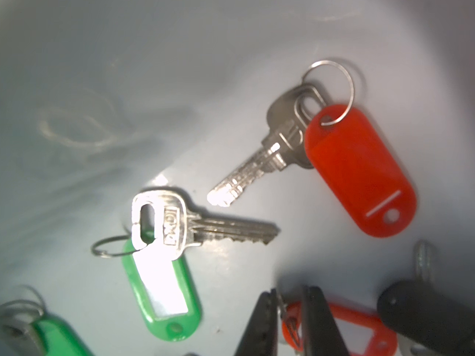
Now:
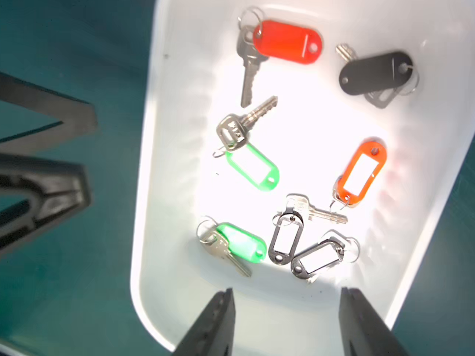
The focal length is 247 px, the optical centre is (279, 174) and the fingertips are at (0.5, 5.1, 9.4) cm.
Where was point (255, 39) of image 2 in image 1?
[314, 126]
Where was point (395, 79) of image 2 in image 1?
[457, 348]
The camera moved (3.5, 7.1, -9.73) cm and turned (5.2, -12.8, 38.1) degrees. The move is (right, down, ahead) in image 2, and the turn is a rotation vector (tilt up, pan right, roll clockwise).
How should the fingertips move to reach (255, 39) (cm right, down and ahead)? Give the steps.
Match in image 1: (314, 126)
Lens distortion: small
Corrected for the turn = (314, 126) rotated by (-5.2, 12.8, -38.1) degrees = (336, 116)
Shift in x = 336 − 255 = 81 px
Pixels from centre = 336 − 279 = 57 px
Depth = (focal length × move right − pixels from centre × move ahead) ÷ shift = (247 × 3.5 − 57 × (-9.73)) ÷ 81 = (864.5 − (-554.61)) ÷ 81 = 1419.11 ÷ 81 = 17.5 cm
Right of the camera ≈ -1.7 cm
Down from the camera ≈ -8.9 cm
From the fingertips = (right, down, depth) − fingertips = (-1.7, -8.9, 17.5) − (0.5, 5.1, 9.4) = (-2.2, -14.0, 8.1) cm
Would closing now pinch that exact spot? no
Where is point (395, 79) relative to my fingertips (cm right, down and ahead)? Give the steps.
Match in image 1: (457, 348)
Lens distortion: small
Corrected for the turn = (457, 348) rotated by (-5.2, 12.8, -38.1) degrees = (684, 213)
Shift in x = 684 − 395 = 289 px
Pixels from centre = 684 − 279 = 405 px
Depth = (focal length × move right − pixels from centre × move ahead) ÷ shift = (247 × 3.5 − 405 × (-9.73)) ÷ 289 = (864.5 − (-3940.65)) ÷ 289 = 4805.15 ÷ 289 = 16.6 cm
Right of the camera ≈ 7.8 cm
Down from the camera ≈ -6.0 cm
From the fingertips = (right, down, depth) − fingertips = (7.8, -6.0, 16.6) − (0.5, 5.1, 9.4) = (7.3, -11.1, 7.2) cm
Would closing now pinch that exact spot? no
